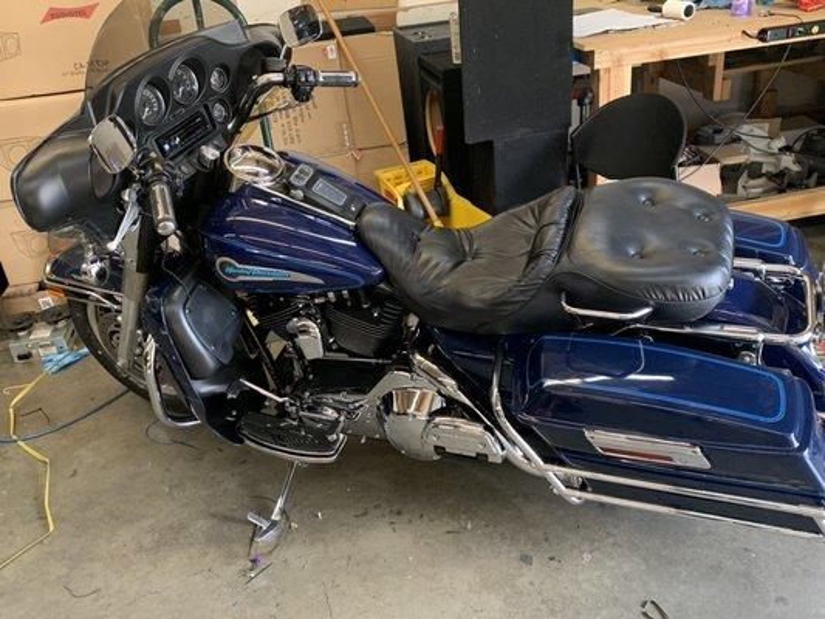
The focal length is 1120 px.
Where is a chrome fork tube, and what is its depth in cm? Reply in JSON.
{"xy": [130, 296], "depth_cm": 271.8}
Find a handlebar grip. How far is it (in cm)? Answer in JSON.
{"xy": [163, 208], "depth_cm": 240.6}
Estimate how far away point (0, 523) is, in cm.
303.8
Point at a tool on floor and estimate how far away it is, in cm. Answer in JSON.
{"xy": [437, 186], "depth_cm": 368.2}
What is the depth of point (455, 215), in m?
3.665
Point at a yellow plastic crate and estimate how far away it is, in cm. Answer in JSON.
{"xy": [426, 180], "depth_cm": 377.4}
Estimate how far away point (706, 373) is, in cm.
234.6
